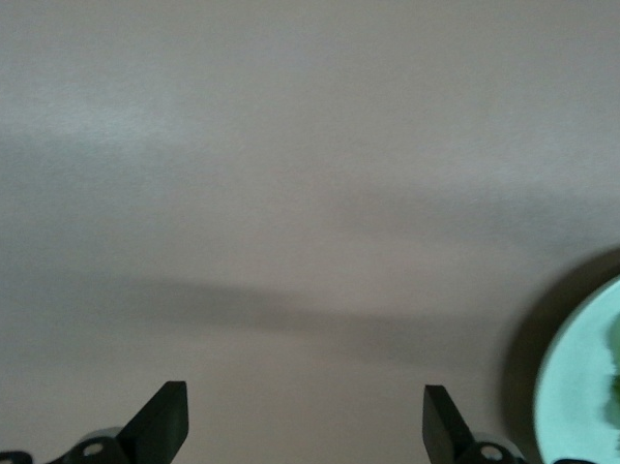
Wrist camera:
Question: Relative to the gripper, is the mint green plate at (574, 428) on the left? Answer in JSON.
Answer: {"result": false}

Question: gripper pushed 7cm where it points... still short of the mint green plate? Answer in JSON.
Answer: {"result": true}

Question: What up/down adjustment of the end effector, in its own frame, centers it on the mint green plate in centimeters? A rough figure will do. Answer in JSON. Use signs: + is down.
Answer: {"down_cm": 7}

